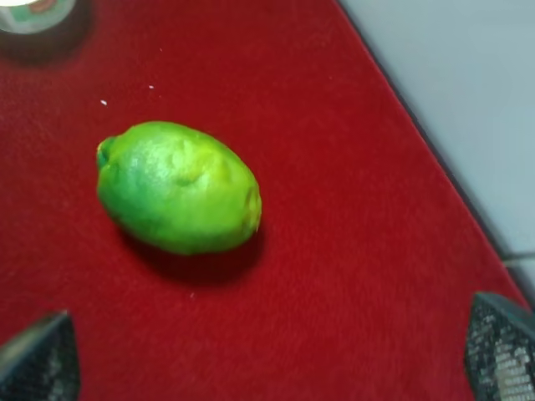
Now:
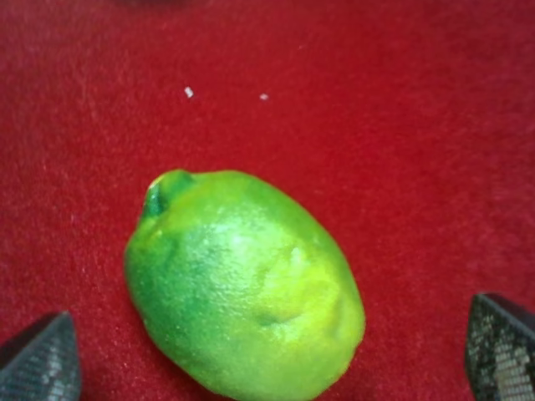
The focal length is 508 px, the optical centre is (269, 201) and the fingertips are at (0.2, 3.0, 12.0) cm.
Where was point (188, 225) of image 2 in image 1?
[121, 153]
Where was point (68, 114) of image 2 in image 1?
[37, 144]
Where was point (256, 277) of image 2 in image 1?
[167, 161]
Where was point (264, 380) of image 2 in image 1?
[197, 217]
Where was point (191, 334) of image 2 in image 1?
[145, 206]
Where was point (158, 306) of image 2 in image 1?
[122, 202]
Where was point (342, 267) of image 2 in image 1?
[221, 146]
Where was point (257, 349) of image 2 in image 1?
[183, 199]
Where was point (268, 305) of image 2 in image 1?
[180, 173]
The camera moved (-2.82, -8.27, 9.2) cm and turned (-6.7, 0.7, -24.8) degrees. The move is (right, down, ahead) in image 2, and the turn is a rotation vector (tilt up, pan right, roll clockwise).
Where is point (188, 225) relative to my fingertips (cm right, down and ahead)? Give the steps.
Match in image 1: (121, 153)
Lens distortion: small
Corrected for the turn = (121, 153) rotated by (6.7, -0.7, 24.8) degrees = (158, 32)
Parallax in y = 32 - 225 = -193 px
Pixels from centre = 32 - 201 = -169 px
Depth = (focal length · move down - pixels from centre · move ahead) / parallax = (508 · (-8.27) - (-169) · 9.2) / (-193) = (-4201.16 - (-1554.8)) / (-193) = -2646.36 / (-193) = 13.7 cm
Right of the camera = (x - centre x) · depth / focal length = (188 - 269) · 13.7 / 508 = -2.2 cm
Down from the camera = (y - centre y) · depth / focal length = (225 - 201) · 13.7 / 508 = 0.6 cm
From the fingertips = (right, down, depth) - fingertips = (-2.2, 0.6, 13.7) - (0.2, 3.0, 12.0) = (-2.4, -2.4, 1.7) cm
If I closed now, would that point be between the fingertips? no
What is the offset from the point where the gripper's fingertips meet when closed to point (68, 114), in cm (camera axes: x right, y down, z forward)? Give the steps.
Match in image 1: (37, 144)
Lens distortion: small
Corrected for the turn = (37, 144) rotated by (6.7, -0.7, 24.8) degrees = (82, -14)
Parallax in y = -14 - 114 = -128 px
Pixels from centre = -14 - 201 = -215 px
Depth = (focal length · move down - pixels from centre · move ahead) / parallax = (508 · (-8.27) - (-215) · 9.2) / (-128) = (-4201.16 - (-1978)) / (-128) = -2223.16 / (-128) = 17.4 cm
Right of the camera = (x - centre x) · depth / focal length = (68 - 269) · 17.4 / 508 = -6.9 cm
Down from the camera = (y - centre y) · depth / focal length = (114 - 201) · 17.4 / 508 = -3.0 cm
From the fingertips = (right, down, depth) - fingertips = (-6.9, -3.0, 17.4) - (0.2, 3.0, 12.0) = (-7.1, -6.0, 5.4) cm
If I closed now, would that point be between the fingertips? no
